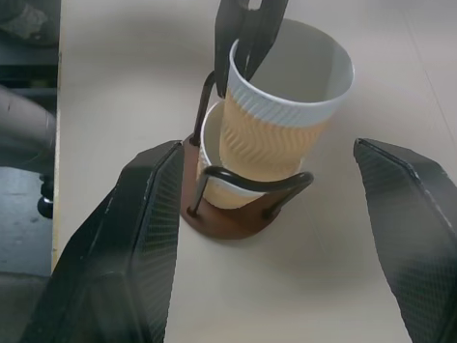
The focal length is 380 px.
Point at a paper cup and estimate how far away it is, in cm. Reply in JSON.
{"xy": [275, 114], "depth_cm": 18.9}
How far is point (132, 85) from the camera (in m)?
0.364
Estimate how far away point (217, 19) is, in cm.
21.2
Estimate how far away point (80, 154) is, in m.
0.332
